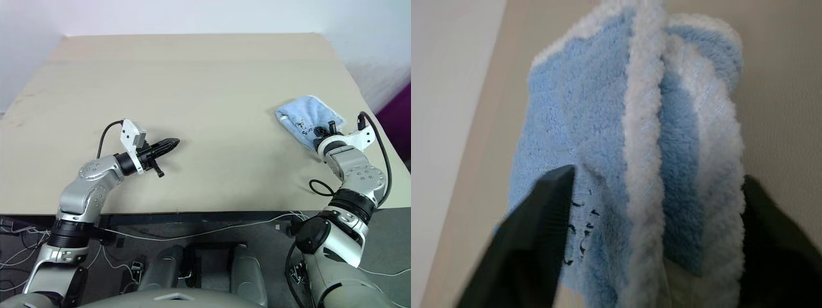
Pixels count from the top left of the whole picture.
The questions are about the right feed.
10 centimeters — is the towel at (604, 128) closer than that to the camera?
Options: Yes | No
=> Yes
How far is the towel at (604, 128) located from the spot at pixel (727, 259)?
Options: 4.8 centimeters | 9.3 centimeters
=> 4.8 centimeters
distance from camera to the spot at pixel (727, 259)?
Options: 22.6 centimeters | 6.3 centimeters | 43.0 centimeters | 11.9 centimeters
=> 6.3 centimeters
